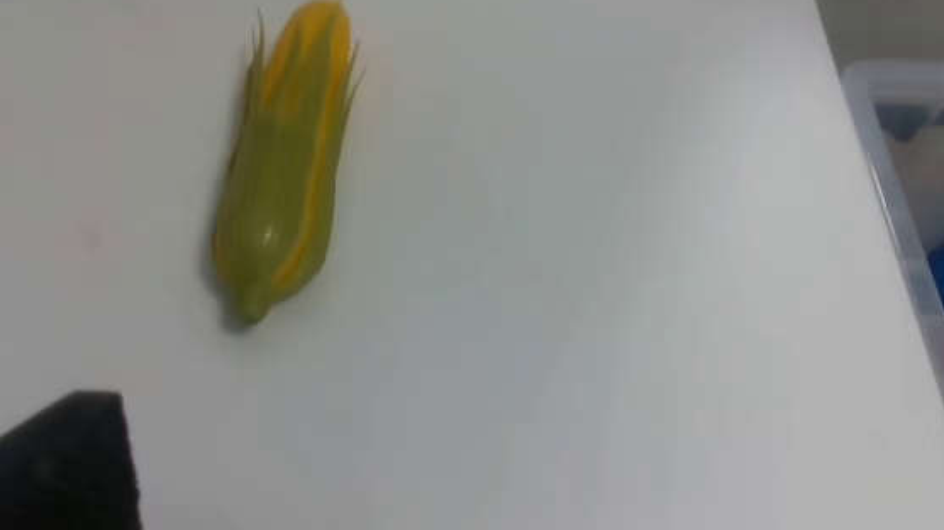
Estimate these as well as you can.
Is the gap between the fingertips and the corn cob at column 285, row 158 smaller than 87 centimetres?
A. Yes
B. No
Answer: A. Yes
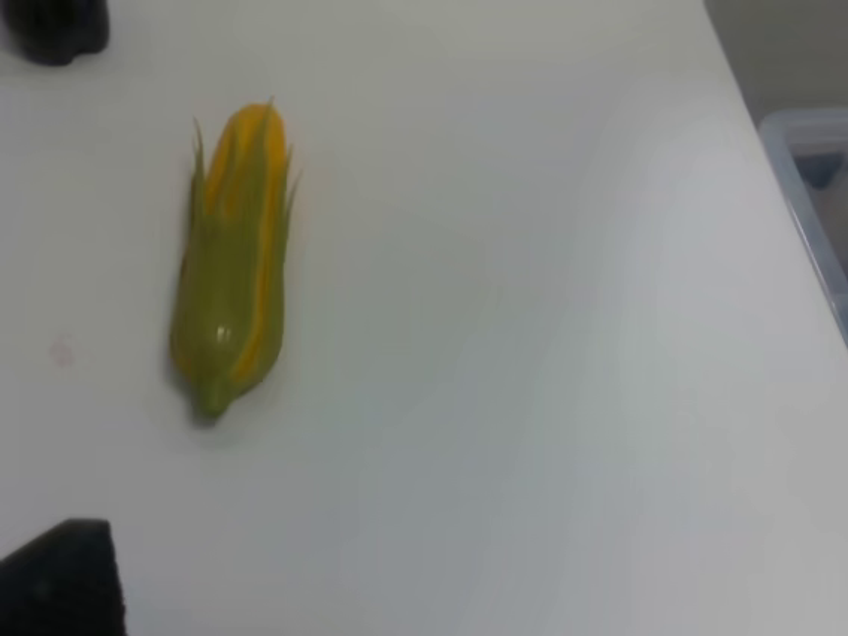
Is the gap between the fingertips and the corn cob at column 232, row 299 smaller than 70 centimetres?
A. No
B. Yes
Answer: B. Yes
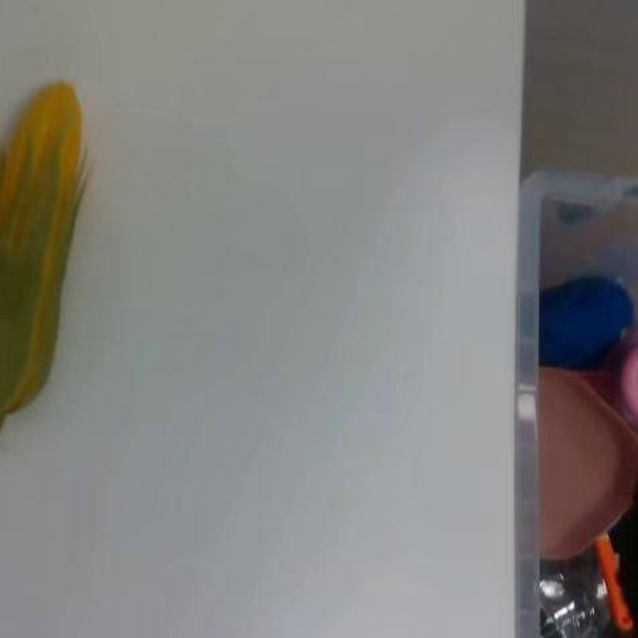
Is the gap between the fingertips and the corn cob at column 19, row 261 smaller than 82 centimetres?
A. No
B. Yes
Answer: B. Yes
